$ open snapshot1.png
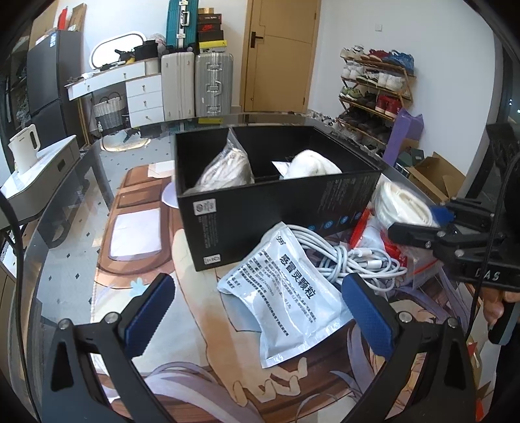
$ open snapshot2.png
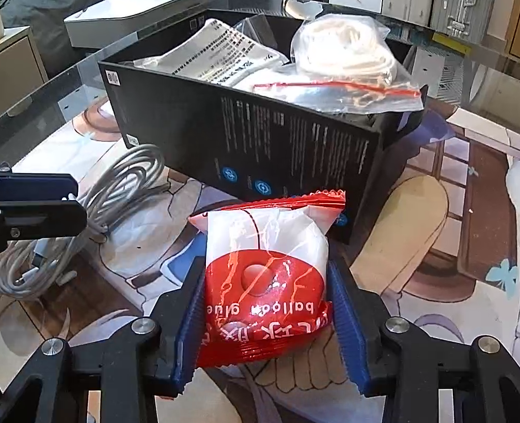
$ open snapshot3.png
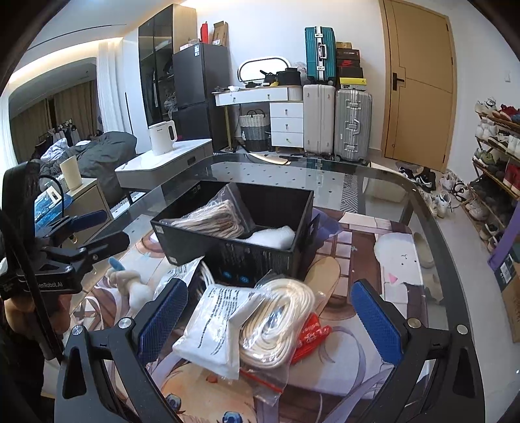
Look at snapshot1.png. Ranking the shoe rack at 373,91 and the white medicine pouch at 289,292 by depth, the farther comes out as the shoe rack.
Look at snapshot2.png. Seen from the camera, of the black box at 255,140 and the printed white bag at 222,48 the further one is the printed white bag.
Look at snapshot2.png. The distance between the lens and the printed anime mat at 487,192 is 18.1 centimetres.
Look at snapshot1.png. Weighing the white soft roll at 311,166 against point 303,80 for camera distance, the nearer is the white soft roll at 311,166.
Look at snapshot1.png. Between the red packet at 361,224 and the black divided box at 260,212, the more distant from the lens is the red packet.
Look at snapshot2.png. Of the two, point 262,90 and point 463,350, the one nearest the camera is point 463,350.
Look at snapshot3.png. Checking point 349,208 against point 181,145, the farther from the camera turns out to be point 181,145.
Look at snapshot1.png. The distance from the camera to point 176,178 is 11.6 centimetres.
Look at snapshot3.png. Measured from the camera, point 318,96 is 149.2 centimetres away.
